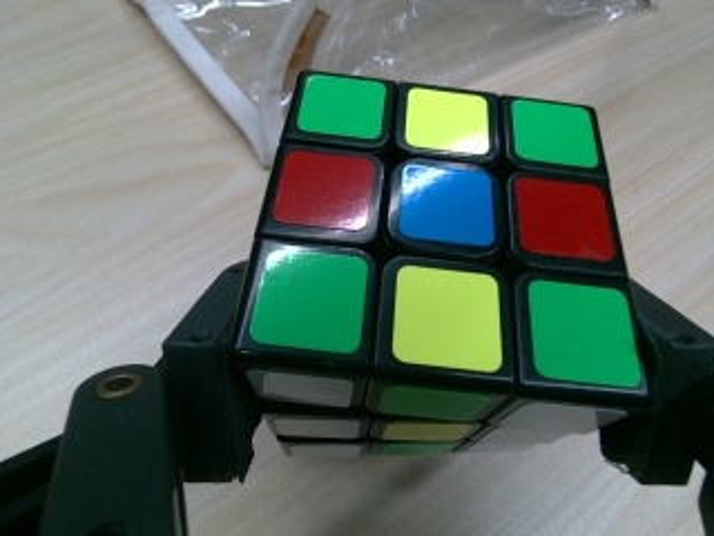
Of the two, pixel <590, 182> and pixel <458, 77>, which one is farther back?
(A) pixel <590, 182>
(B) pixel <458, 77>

B

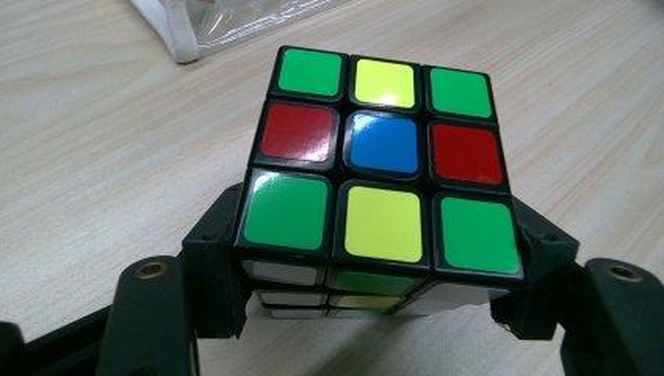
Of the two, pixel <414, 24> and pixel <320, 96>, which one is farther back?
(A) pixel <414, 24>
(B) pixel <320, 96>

A

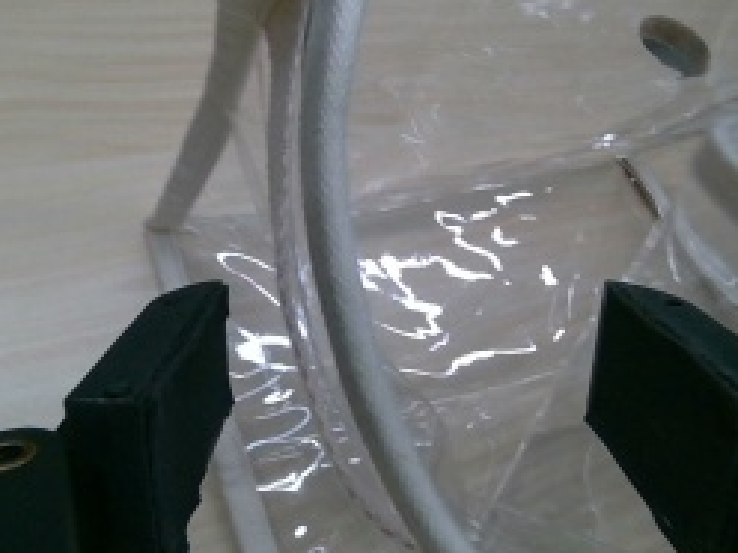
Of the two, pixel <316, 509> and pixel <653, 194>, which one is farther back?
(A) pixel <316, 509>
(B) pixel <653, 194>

B

